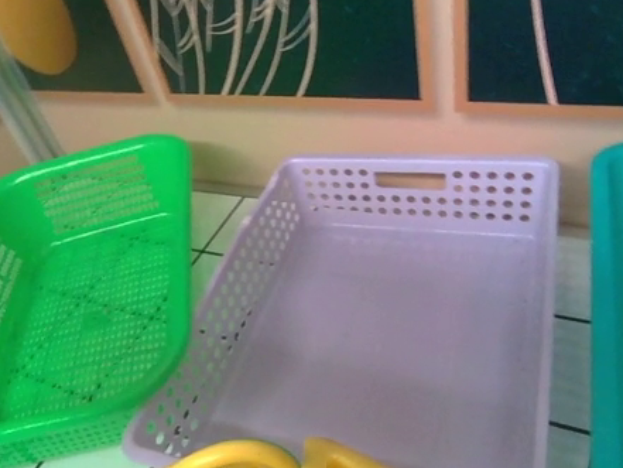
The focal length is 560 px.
From this vantage point, how far off is point <34, 429>? (Unit: cm) Roughly is fine. Leave out the unit.
=> 35
Along the optical axis, what's the offset from point <489, 382> to point <336, 159>? (Unit: cm) Roughly is fine. Leave out the unit.
=> 13
the depth at point <601, 282>? (Unit: cm) Roughly is fine. Leave out the unit.
=> 35
